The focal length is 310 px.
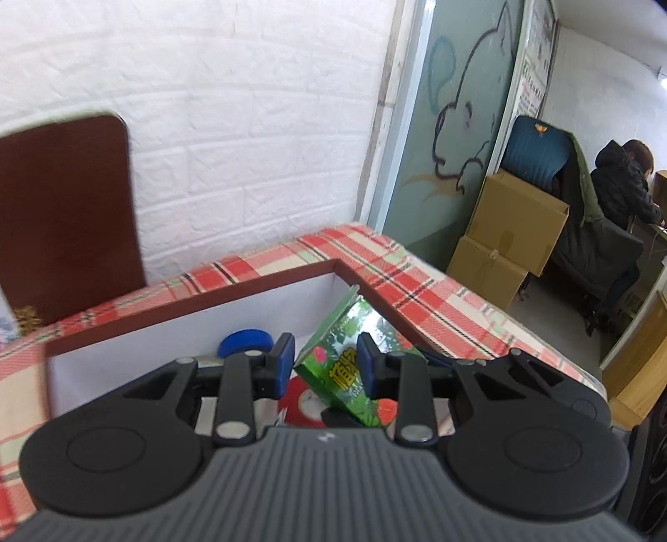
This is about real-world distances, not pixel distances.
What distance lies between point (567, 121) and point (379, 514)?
2599 mm

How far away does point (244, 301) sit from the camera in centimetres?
26.4

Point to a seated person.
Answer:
[625,188]

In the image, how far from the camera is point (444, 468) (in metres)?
0.048

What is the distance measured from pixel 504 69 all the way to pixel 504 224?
0.662 meters

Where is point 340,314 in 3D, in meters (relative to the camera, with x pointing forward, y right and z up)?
(0.157, 0.008, -0.024)

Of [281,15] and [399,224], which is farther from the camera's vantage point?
[399,224]

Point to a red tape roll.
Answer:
(302, 400)

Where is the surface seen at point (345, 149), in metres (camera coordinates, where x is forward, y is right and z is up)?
(0.581, 0.043, 0.234)

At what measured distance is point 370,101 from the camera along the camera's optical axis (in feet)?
1.827

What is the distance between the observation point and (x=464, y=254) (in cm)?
116.5

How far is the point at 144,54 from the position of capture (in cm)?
24.6

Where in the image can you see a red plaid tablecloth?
[396, 267]

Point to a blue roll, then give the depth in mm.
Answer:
(244, 342), 270 mm

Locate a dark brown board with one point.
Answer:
(63, 217)

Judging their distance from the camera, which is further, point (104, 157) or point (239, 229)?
point (239, 229)

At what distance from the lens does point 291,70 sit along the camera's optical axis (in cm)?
40.1

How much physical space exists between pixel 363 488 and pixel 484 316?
460mm

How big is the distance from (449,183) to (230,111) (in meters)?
0.851

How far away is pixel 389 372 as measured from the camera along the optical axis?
0.102 meters

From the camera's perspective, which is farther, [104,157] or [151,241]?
[151,241]

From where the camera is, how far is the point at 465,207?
1.280m
